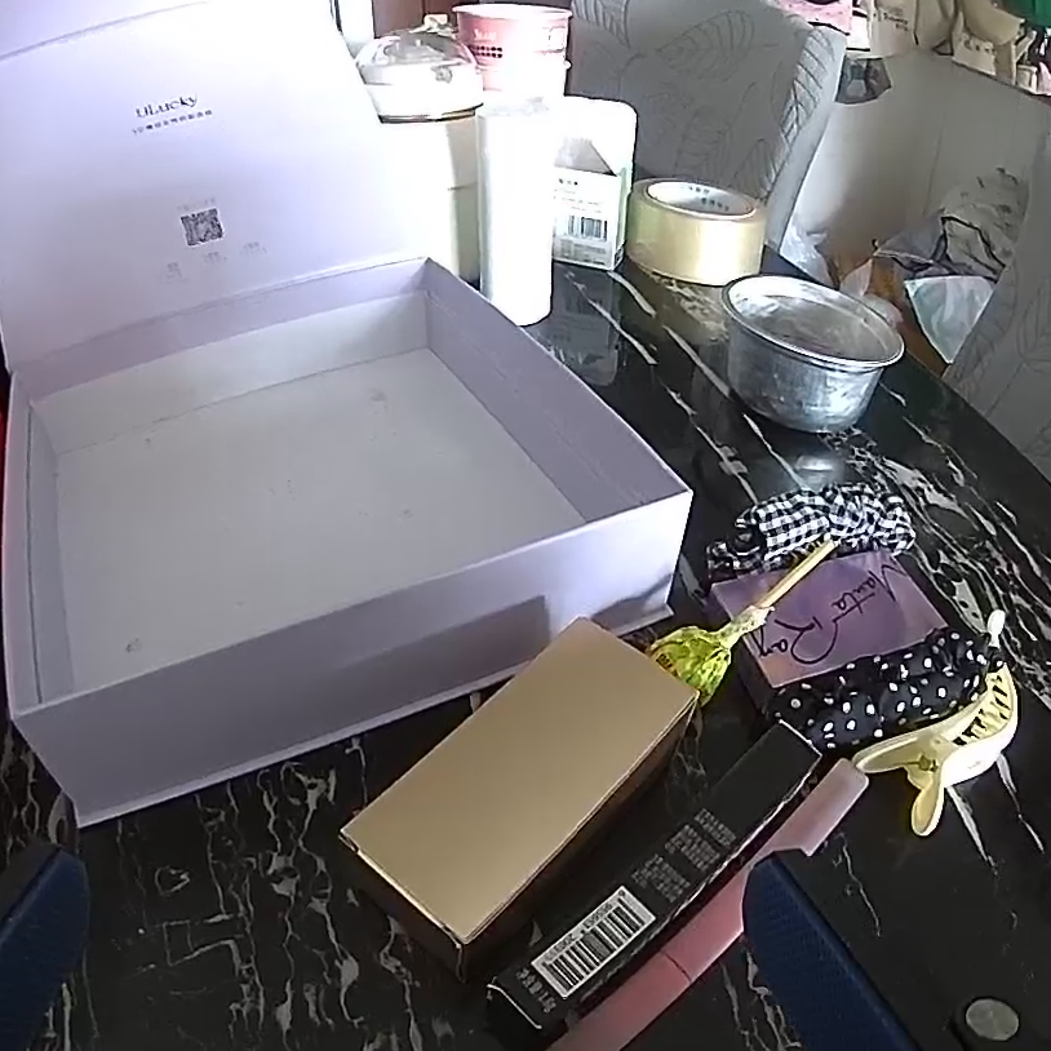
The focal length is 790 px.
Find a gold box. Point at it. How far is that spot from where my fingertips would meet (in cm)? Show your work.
Where the fingertips would meet: at (406, 827), depth ≈ 13.1 cm
Gold box: at (459, 843), depth ≈ 19.2 cm
Ahead = object depth - fingertip depth = 19.2 - 13.1 = 6.1 cm
Right of the fingertips ≈ 1.3 cm
Down from the fingertips ≈ 2.1 cm
Total distance = √(ahead² + right² + down²) = √(6.1² + 1.3² + 2.1²) = 6.6 cm
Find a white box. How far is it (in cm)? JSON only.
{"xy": [307, 500], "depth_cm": 33.8}
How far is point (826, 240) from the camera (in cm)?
187.1
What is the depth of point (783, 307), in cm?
38.0
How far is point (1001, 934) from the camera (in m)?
0.188
